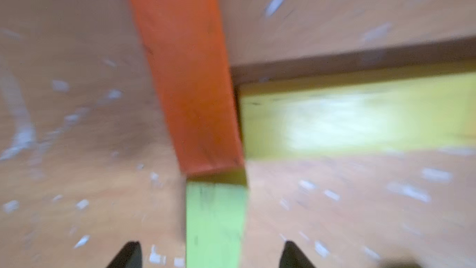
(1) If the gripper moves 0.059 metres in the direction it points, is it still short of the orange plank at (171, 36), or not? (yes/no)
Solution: No
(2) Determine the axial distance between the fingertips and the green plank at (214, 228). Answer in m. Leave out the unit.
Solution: 0.021
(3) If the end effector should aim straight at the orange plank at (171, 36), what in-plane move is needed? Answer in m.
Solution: left 0.012, up 0.076
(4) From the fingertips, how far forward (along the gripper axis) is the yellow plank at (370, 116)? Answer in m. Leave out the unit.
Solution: 0.024
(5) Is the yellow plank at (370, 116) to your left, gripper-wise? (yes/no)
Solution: No
